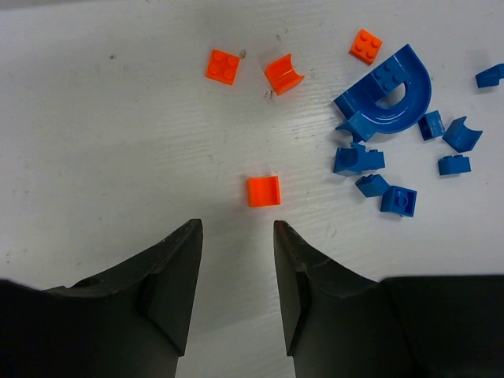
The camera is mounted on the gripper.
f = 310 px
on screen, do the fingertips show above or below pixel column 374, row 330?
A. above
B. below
A
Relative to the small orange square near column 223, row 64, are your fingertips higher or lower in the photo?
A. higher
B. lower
B
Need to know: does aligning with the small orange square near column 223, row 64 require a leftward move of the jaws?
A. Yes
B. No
A
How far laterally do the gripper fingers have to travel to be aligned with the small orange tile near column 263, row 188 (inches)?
0.4 in to the right
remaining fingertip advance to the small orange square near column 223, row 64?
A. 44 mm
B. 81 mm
B
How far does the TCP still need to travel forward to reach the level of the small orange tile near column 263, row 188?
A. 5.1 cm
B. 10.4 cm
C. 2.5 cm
C
